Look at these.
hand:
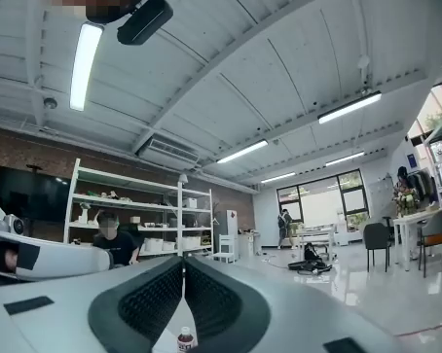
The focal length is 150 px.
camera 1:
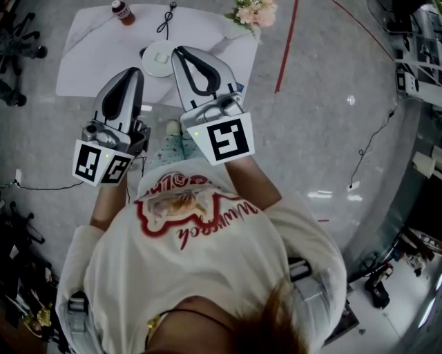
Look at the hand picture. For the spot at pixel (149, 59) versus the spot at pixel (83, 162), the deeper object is the spot at pixel (83, 162).
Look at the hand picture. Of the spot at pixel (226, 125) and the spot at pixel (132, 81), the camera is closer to the spot at pixel (132, 81).
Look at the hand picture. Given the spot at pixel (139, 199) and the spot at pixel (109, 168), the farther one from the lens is the spot at pixel (139, 199).
